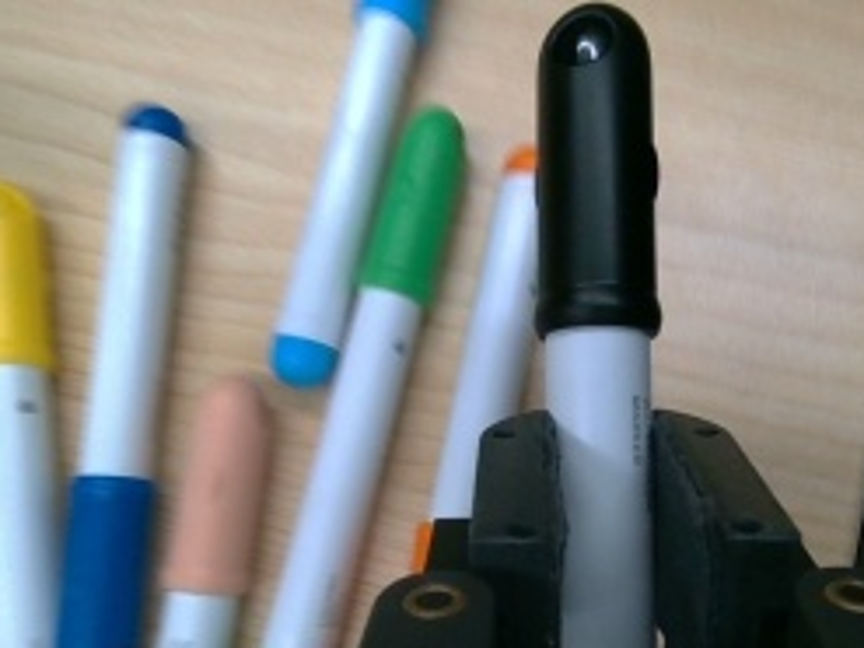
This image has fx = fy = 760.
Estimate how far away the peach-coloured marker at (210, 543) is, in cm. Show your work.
True size ≈ 1.6 cm
Endpoints: (173, 535), (251, 552)
Size in the image = √((251 − 173)² + (552 − 535)²) = 80 px
Distance = focal length × true size ÷ size in the image = 760 × 1.6 ÷ 80 = 15.2 cm
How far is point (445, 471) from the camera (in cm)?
16.2
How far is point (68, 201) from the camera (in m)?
0.19
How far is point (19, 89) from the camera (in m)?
0.20
